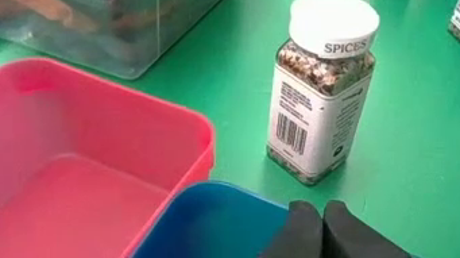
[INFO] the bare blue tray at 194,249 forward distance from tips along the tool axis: 9.1 cm.
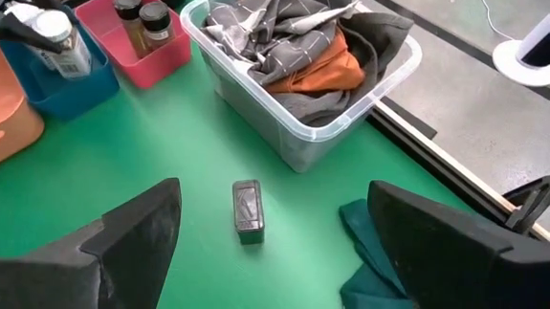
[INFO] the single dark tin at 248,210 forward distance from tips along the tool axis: 19.2 cm.
